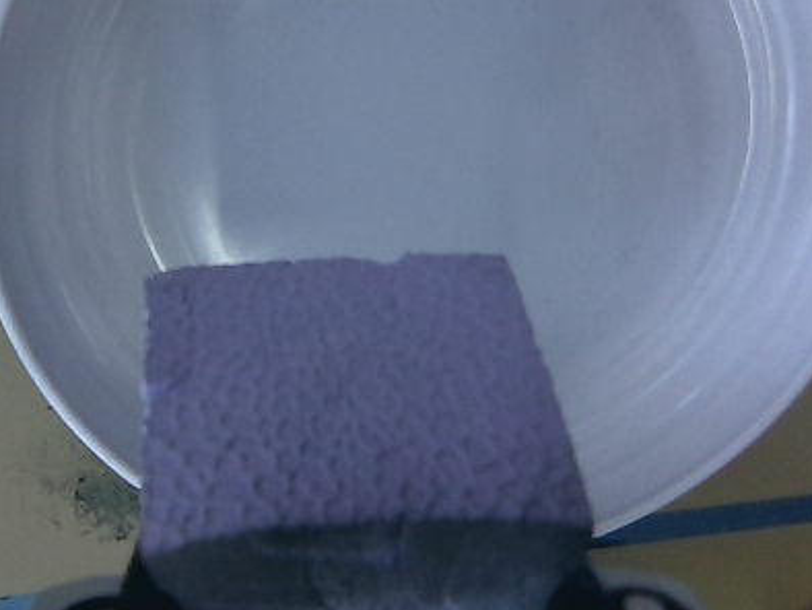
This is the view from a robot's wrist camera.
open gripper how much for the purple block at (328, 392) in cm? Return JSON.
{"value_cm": 5.1}

